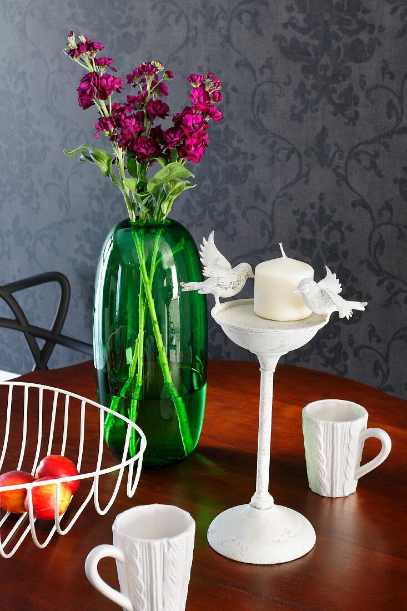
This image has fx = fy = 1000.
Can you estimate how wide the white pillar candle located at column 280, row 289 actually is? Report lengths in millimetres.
59 mm or so.
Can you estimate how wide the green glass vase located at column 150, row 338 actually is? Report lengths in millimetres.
130 mm or so.
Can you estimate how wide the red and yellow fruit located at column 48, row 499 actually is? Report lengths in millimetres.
52 mm or so.
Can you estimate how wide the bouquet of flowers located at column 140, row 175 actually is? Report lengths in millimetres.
151 mm or so.
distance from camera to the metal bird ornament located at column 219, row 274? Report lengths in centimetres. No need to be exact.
Approximately 105 cm.
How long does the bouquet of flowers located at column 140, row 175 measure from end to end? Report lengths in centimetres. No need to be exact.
Somewhere around 44 cm.
